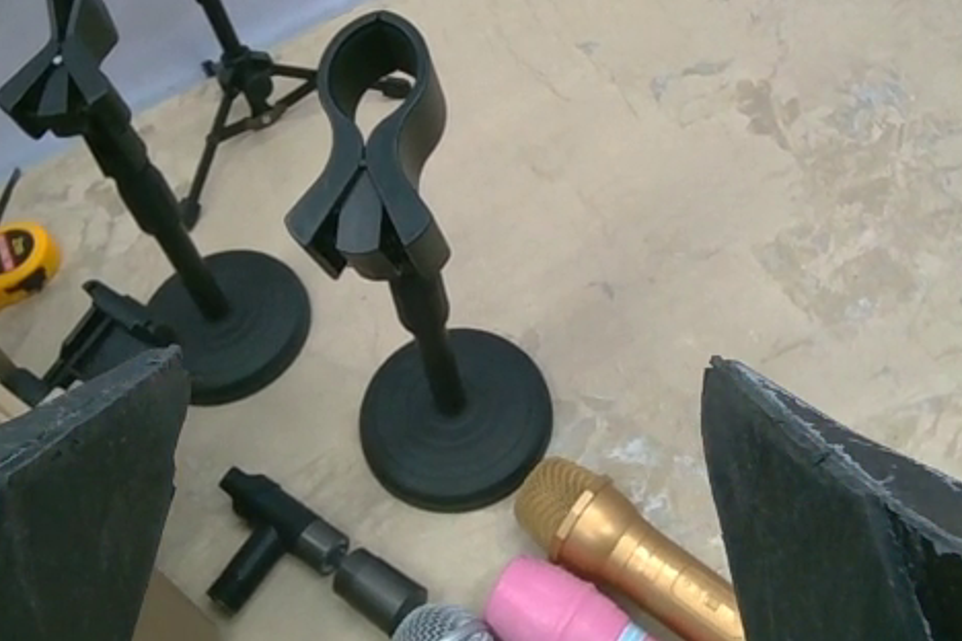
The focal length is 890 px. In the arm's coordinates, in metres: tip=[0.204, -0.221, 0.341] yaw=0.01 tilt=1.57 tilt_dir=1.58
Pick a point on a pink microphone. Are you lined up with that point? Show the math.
Pink microphone: at (553, 621)
Where the gripper would land if lowered vertically: below the picture
Error right in the picture ≈ 0.001 m
Error up in the picture ≈ 0.049 m
Picture right, in the arm's axes = (cos(yaw), sin(yaw)) = (cos(0.01), sin(0.01)) = (1.000, 0.010)
Picture up, in the arm's axes = (-sin(yaw), cos(yaw)) = (-0.010, 1.000)
Move = error right · picture right + error up · picture up = 0.001 · (1.000, 0.010) + 0.049 · (-0.010, 1.000) = (0.001, 0.049) m
Goal = tip + move = (0.204, -0.221) + (0.001, 0.049) = (0.205, -0.172) m
Distance to move = √(0.001² + 0.049²) = 0.049 m
Lined up (within 0.02 m)? 0.049 ≥ 0.02, so no
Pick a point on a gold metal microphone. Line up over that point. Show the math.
Gold metal microphone: at (578, 518)
Where the gripper would land if lowered vertically: below the picture
Error right in the picture ≈ 0.016 m
Error up in the picture ≈ 0.094 m
Picture right, in the arm's axes = (cos(yaw), sin(yaw)) = (cos(0.01), sin(0.01)) = (1.000, 0.010)
Picture up, in the arm's axes = (-sin(yaw), cos(yaw)) = (-0.010, 1.000)
Move = error right · picture right + error up · picture up = 0.016 · (1.000, 0.010) + 0.094 · (-0.010, 1.000) = (0.015, 0.094) m
Goal = tip + move = (0.204, -0.221) + (0.015, 0.094) = (0.219, -0.127) m
Distance to move = √(0.015² + 0.094²) = 0.095 m
Lined up to begin with (within 0.02 m)? 0.095 ≥ 0.02, so no
